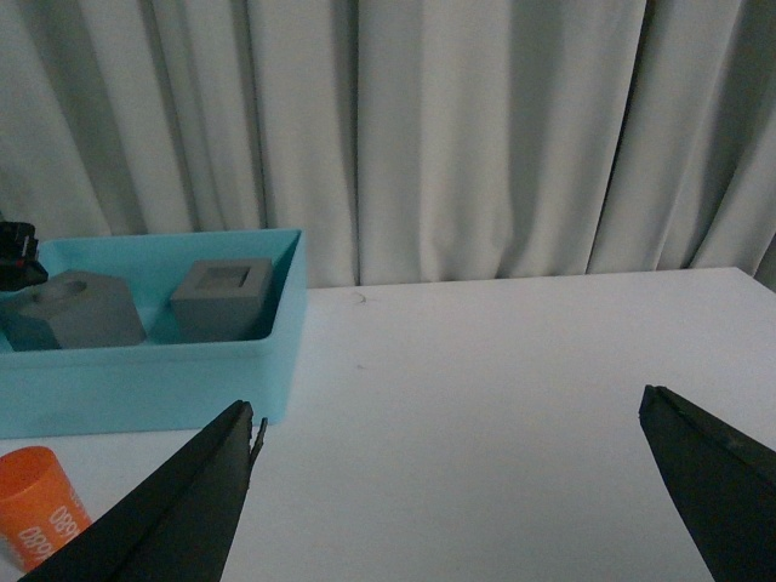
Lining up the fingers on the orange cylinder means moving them nine inches to the left and eight inches down.
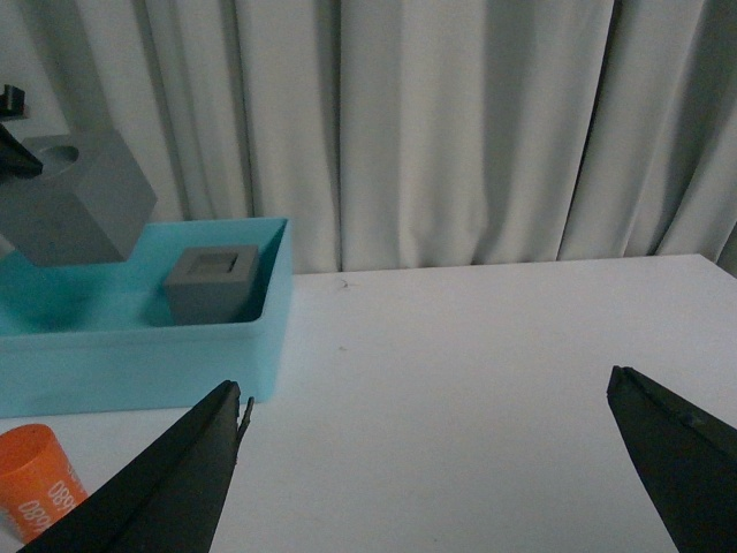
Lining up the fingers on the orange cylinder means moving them nine inches to the left and eight inches down.
